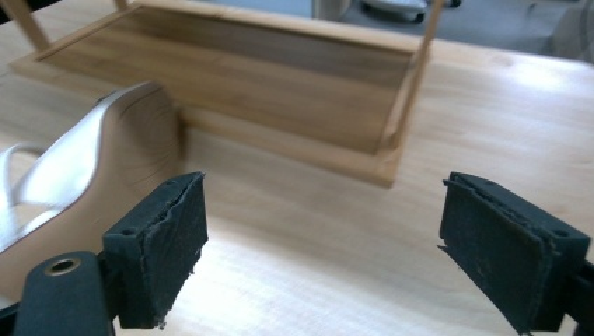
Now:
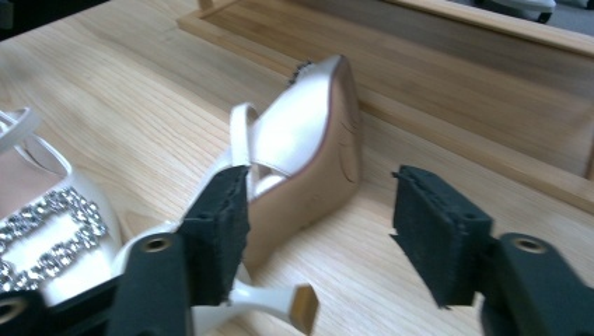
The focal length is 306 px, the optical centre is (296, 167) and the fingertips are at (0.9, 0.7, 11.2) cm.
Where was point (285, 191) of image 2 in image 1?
[58, 224]
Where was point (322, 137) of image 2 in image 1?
[96, 166]
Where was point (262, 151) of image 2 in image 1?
[33, 190]
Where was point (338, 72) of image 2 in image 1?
[119, 101]
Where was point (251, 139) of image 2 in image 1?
[23, 180]
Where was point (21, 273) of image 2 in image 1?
out of view
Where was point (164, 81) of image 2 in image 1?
out of view
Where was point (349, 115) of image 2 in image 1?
[139, 138]
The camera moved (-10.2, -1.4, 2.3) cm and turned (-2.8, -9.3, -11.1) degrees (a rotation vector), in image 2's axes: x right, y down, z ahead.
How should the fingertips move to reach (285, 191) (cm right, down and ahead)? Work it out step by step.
Match in image 1: (58, 224)
Lens distortion: small
Without the rotation = (58, 224) rotated by (2.8, 9.3, 11.1) degrees = (126, 166)
Parallax in x = 126 - 285 = -159 px
Pixels from centre = 126 - 296 = -170 px
Depth = (focal length * move right - pixels from centre * move ahead) / parallax = (306 * (-10.2) - (-170) * 2.3) / (-159) = (-3121.2 - (-391)) / (-159) = -2730.2 / (-159) = 17.2 cm
Right of the camera = (x - centre x) * depth / focal length = (285 - 296) * 17.2 / 306 = -0.6 cm
Down from the camera = (y - centre y) * depth / focal length = (191 - 167) * 17.2 / 306 = 1.3 cm
Offset = (right, down, depth) - fingertips = (-0.6, 1.3, 17.2) - (0.9, 0.7, 11.2) = (-1.5, 0.6, 6.0) cm
Between the fingers? no
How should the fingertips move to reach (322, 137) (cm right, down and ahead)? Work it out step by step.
Match in image 1: (96, 166)
Lens distortion: small
Without the rotation = (96, 166) rotated by (2.8, 9.3, 11.1) degrees = (165, 121)
Parallax in x = 165 - 322 = -157 px
Pixels from centre = 165 - 296 = -131 px
Depth = (focal length * move right - pixels from centre * move ahead) / parallax = (306 * (-10.2) - (-131) * 2.3) / (-157) = (-3121.2 - (-301.3)) / (-157) = -2819.9 / (-157) = 18.0 cm
Right of the camera = (x - centre x) * depth / focal length = (322 - 296) * 18.0 / 306 = 1.5 cm
Down from the camera = (y - centre y) * depth / focal length = (137 - 167) * 18.0 / 306 = -1.8 cm
Offset = (right, down, depth) - fingertips = (1.5, -1.8, 18.0) - (0.9, 0.7, 11.2) = (0.6, -2.5, 6.8) cm
Between the fingers? no
